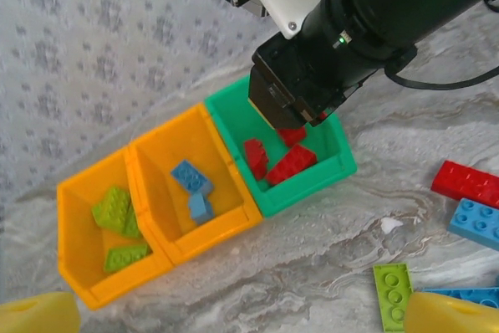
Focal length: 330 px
If the column index for the blue block located at (476,221) were accidentally copied from the blue brick located at (201,207), would it be too large or too small, with columns numbered left to right?
Too small

Should I advise someone starting from the blue brick located at (201,207) to search to the left in the image for the blue block located at (476,221)?
No

